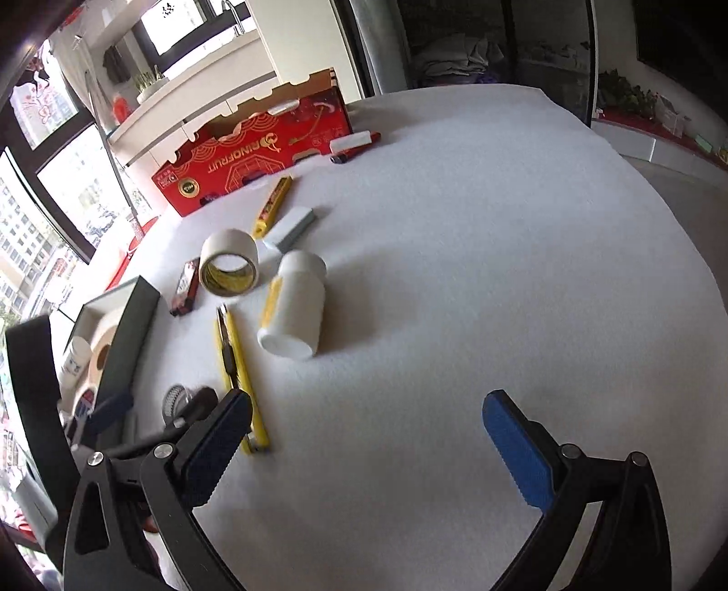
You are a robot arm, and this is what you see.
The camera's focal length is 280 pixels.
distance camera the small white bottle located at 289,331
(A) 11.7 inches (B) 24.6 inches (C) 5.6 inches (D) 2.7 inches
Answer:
C
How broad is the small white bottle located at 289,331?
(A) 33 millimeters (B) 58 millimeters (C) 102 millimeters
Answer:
A
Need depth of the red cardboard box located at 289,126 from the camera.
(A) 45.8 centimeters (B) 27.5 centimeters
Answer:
B
